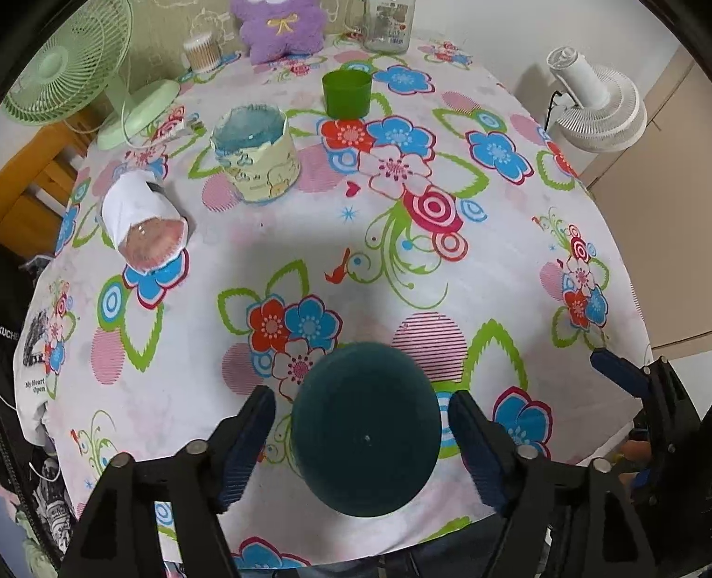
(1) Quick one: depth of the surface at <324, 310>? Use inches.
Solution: 8.1 inches
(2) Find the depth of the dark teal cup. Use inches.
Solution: 3.2 inches
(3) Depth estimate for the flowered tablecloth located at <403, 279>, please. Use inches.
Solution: 8.4 inches
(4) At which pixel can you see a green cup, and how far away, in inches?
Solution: <346, 93>, 9.5 inches
